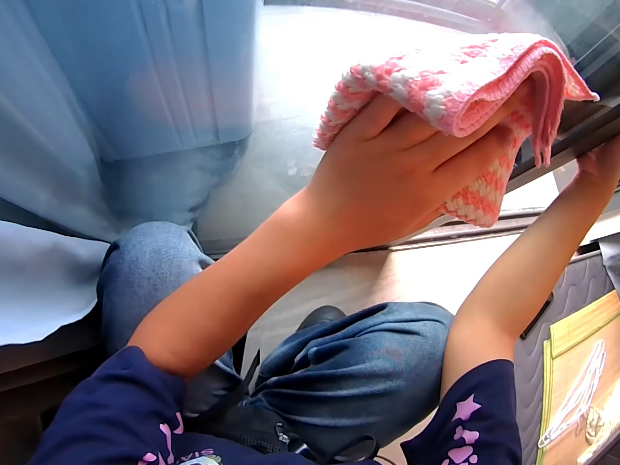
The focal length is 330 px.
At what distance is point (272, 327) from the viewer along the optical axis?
700 mm

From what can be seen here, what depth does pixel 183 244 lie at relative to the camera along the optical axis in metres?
0.298

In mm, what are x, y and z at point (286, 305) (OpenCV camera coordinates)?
(-53, 164, 720)

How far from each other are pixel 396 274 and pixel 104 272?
25.52 inches

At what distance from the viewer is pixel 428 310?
0.355 metres

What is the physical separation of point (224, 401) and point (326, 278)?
397mm

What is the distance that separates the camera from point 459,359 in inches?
10.68

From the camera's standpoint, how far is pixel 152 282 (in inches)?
10.55

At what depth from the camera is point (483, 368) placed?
248mm

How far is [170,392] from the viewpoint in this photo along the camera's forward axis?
20.3 cm

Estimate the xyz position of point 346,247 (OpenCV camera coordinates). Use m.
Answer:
(0.023, 0.009, 0.203)

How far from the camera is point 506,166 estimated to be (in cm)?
17.7

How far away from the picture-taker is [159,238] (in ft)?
0.948

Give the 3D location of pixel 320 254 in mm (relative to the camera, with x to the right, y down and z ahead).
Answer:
(6, 13, 203)
